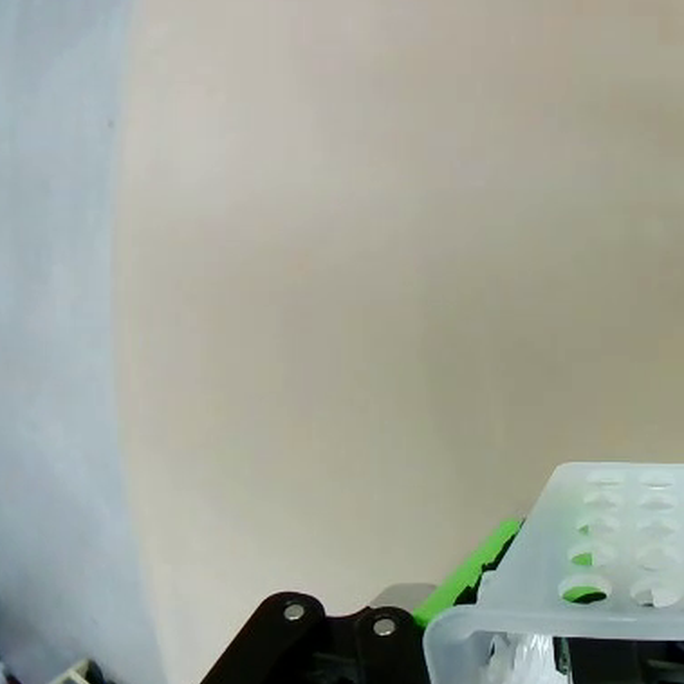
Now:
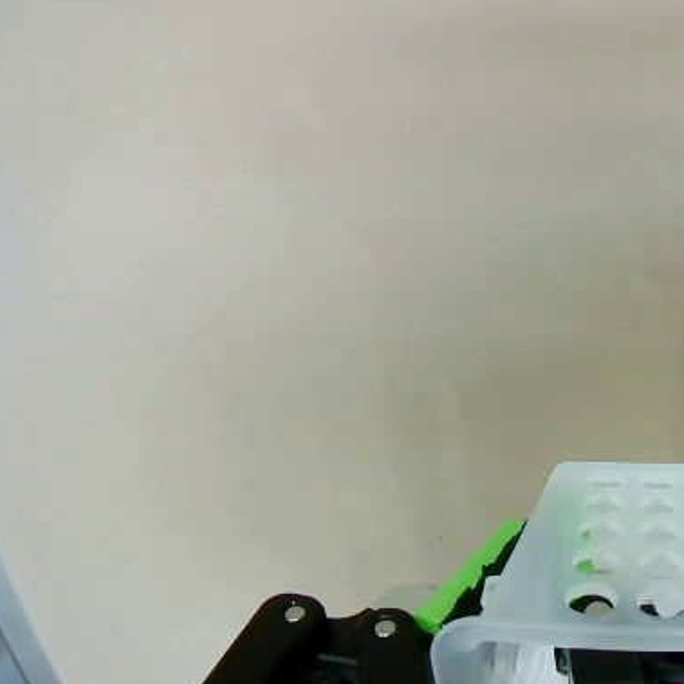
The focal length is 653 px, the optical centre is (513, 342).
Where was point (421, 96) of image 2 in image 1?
out of view
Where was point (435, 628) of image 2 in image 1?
on the gripper
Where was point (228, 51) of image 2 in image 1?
out of view
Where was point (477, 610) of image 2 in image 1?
on the gripper
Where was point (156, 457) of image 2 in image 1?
hidden
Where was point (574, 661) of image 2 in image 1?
on the gripper
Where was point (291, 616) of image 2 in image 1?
on the gripper
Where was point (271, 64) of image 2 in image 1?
out of view
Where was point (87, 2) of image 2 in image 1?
out of view
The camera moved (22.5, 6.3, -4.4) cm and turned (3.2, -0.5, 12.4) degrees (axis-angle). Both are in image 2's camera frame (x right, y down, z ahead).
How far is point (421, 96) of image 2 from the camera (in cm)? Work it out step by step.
Same point in image 1: out of view, so can't triangulate
Depth ≈ 17.4 cm
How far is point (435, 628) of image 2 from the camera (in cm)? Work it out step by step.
Same point in image 1: it moves with the camera, so can't triangulate
Depth ≈ 9.8 cm
